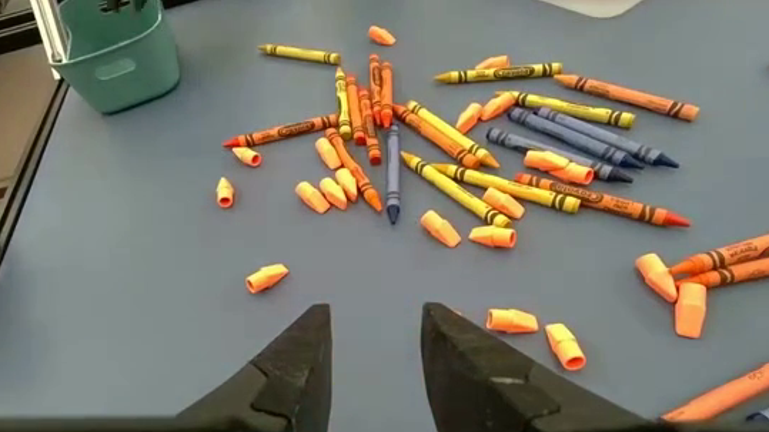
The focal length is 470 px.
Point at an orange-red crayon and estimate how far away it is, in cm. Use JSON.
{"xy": [314, 124], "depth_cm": 35.6}
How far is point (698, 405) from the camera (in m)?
0.190
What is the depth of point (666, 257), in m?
0.239
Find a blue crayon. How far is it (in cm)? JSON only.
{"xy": [524, 117], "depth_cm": 31.5}
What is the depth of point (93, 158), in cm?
39.8
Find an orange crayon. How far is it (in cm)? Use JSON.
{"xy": [679, 110], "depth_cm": 29.2}
